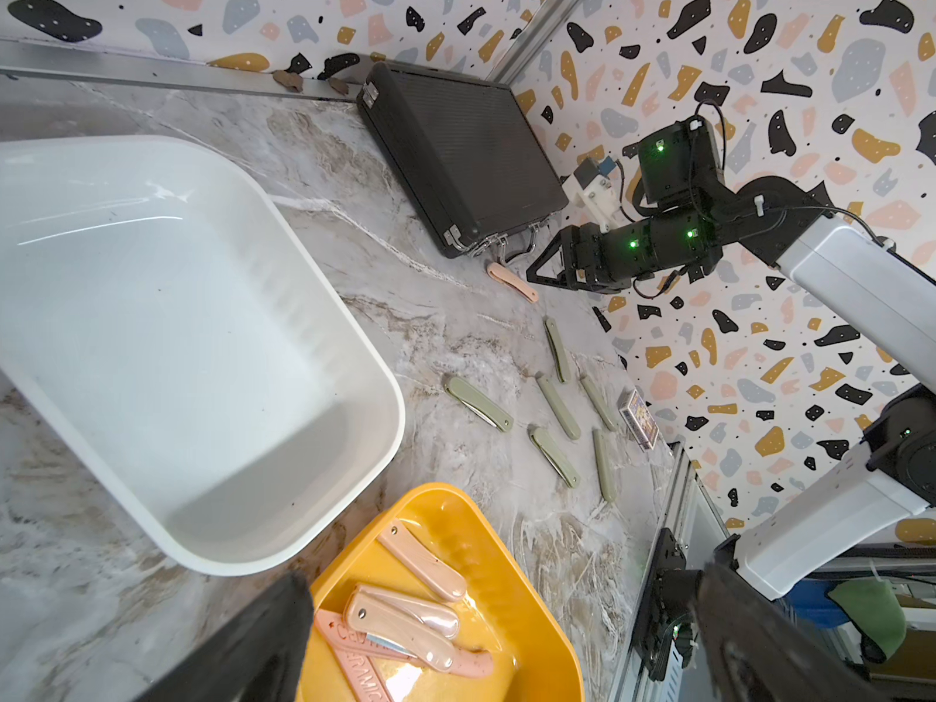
In the photo, the yellow box at (508, 625) appears, relative to the white tub at (142, 293), more to the right.
For the white tub at (142, 293) versus the yellow box at (508, 625) in the camera frame, the vertical direction is up.
